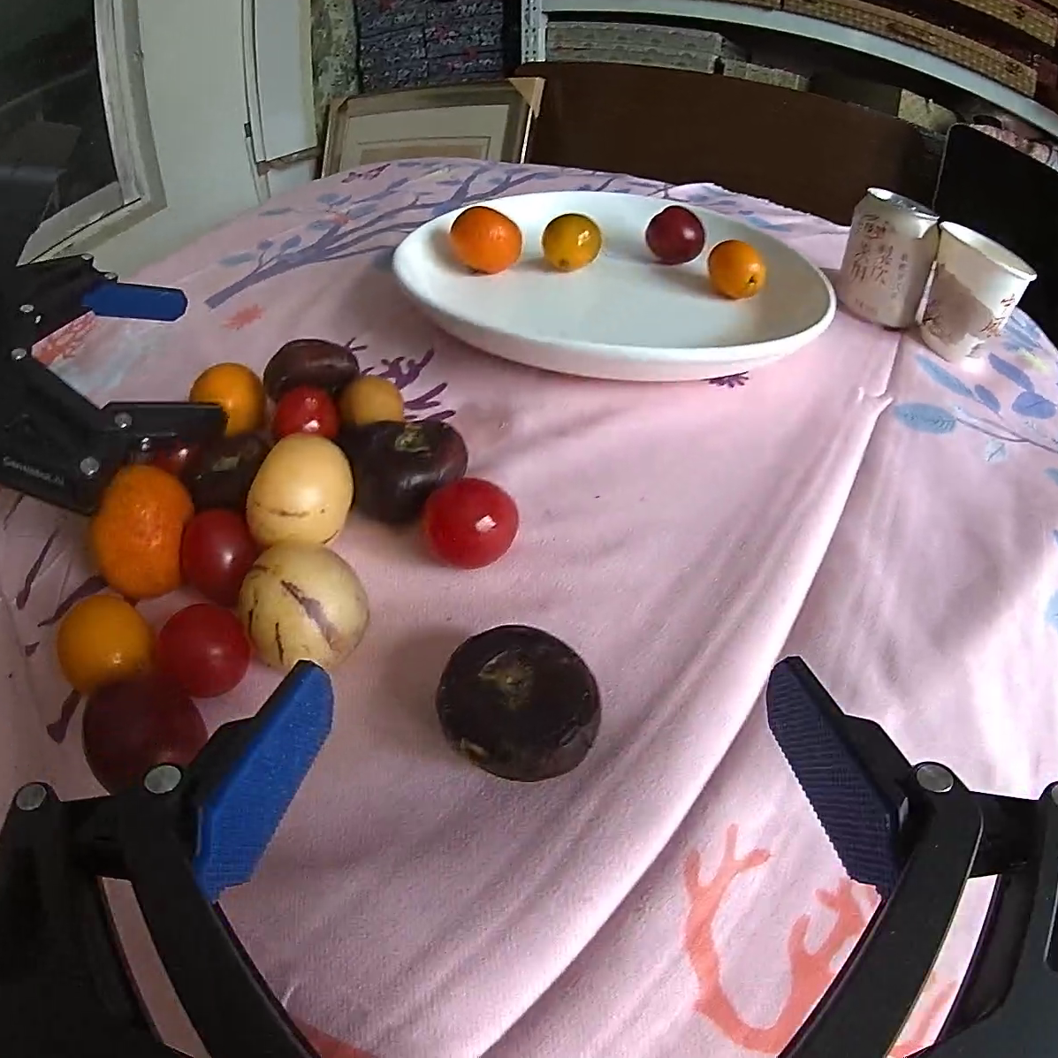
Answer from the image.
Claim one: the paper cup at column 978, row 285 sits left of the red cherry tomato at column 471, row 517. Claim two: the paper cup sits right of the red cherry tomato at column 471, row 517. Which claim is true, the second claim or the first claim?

The second claim

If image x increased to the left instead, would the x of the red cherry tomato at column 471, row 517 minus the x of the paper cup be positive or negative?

Positive

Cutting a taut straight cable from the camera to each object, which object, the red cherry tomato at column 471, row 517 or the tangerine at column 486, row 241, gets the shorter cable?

The red cherry tomato

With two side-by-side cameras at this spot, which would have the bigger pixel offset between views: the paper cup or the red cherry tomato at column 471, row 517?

The red cherry tomato

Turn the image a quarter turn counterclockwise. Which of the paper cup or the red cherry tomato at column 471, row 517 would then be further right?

The red cherry tomato

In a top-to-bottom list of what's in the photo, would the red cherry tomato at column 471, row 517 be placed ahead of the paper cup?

No

